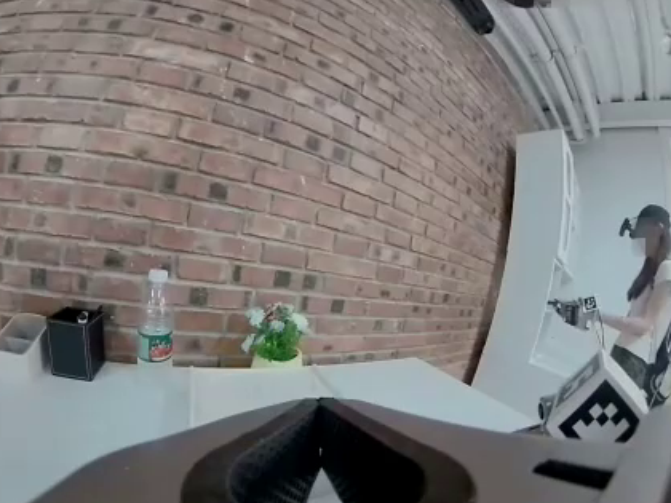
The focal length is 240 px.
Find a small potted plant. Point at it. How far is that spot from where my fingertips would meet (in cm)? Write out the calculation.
Where the fingertips would meet: pixel (328, 383), depth ≈ 11.0 cm
Small potted plant: pixel (278, 326), depth ≈ 48.0 cm
Forward = object depth − fingertip depth = 48.0 − 11.0 = 37.0 cm
Right of the fingertips ≈ -7.4 cm
Down from the fingertips ≈ 5.6 cm
Distance = √(forward² + right² + down²) = √(37.0² + (-7.4)² + 5.6²) = 38.1 cm
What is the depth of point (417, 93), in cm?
68.8
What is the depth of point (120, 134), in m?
0.375
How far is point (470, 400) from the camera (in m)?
0.536
